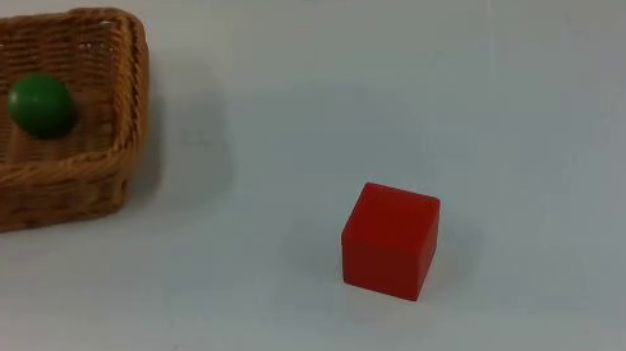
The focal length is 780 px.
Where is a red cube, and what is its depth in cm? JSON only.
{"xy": [390, 230], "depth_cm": 45.8}
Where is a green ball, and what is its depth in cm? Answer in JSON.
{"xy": [41, 105], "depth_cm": 54.1}
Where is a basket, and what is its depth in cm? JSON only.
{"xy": [13, 179], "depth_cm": 46.8}
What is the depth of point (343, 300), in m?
0.487
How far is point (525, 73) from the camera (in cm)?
63.6
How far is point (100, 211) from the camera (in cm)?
52.7
